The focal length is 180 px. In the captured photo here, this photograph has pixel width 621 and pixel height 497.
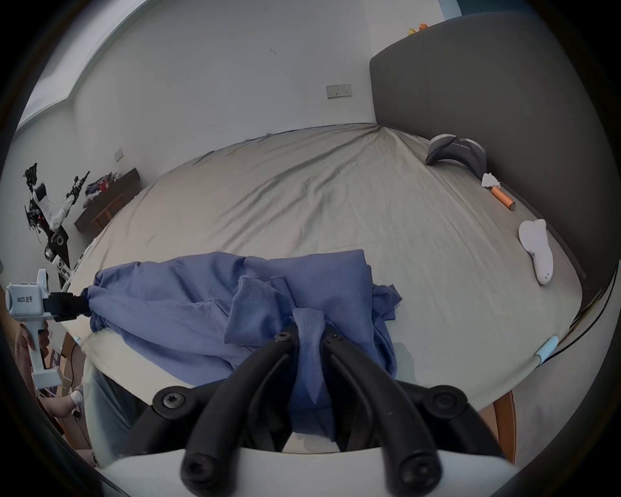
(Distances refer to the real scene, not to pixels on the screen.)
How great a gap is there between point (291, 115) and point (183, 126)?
87.9 centimetres

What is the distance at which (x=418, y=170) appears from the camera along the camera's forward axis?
0.355 m

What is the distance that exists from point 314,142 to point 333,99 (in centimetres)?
68.6

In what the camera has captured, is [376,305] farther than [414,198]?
No

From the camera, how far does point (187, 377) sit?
118mm

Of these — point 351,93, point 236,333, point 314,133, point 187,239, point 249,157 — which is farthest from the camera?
point 351,93

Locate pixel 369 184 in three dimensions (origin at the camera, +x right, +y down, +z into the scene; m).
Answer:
(0.115, -0.124, 0.332)

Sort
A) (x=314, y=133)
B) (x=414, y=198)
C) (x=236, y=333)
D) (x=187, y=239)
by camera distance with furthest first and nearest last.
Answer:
1. (x=314, y=133)
2. (x=187, y=239)
3. (x=414, y=198)
4. (x=236, y=333)

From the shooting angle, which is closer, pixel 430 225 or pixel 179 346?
pixel 179 346

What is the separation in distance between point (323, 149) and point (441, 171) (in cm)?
38.7

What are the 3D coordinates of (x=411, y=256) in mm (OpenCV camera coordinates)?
(119, 9, 194)

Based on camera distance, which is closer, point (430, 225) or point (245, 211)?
point (430, 225)

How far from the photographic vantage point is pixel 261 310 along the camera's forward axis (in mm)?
123

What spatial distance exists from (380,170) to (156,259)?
1.726 feet

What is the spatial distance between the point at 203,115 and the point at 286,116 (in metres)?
0.644

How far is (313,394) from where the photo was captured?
0.076 meters

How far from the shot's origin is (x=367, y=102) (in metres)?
0.996

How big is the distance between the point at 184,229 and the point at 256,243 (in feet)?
0.725

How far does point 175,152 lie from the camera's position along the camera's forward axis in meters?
1.162

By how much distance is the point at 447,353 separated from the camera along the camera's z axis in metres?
0.115

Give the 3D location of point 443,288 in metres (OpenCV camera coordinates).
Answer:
(0.141, 0.041, 0.158)

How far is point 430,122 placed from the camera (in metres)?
0.487

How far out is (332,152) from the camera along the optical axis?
1.748ft
